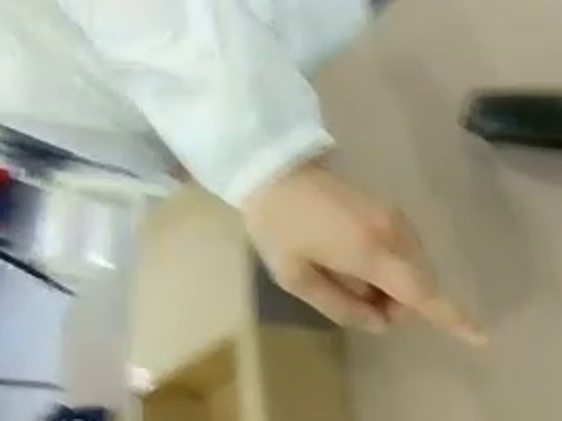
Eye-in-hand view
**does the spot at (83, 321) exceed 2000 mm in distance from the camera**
no

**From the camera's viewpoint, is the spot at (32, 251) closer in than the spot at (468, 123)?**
no

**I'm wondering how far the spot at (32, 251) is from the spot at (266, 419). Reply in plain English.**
My estimate is 4404 mm.

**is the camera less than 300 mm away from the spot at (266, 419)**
no

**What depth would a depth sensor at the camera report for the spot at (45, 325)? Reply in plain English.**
4066 mm or so.

